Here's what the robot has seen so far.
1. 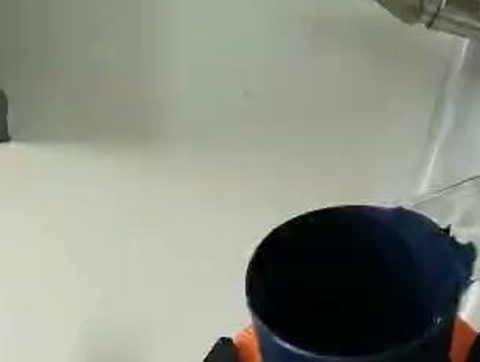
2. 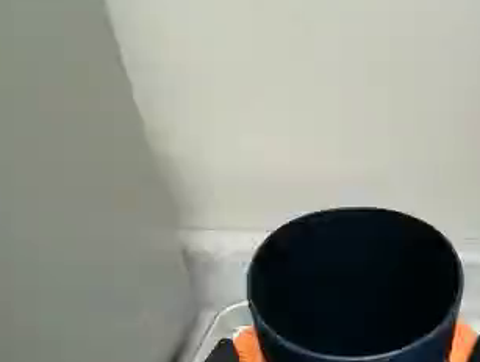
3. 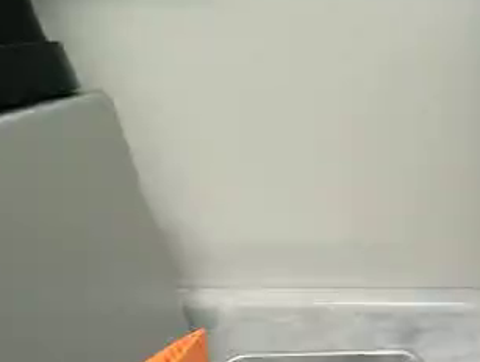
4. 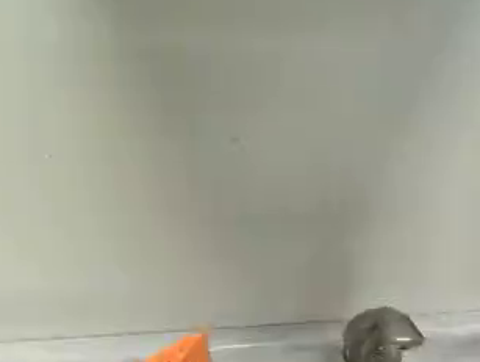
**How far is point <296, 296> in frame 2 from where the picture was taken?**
0.138 metres.

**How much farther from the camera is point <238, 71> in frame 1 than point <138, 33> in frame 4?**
0.125 metres.

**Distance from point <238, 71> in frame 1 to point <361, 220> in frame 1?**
0.325 metres.

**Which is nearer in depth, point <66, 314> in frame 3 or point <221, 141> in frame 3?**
Point <66, 314> in frame 3.

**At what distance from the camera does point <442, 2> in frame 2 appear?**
0.289 metres.

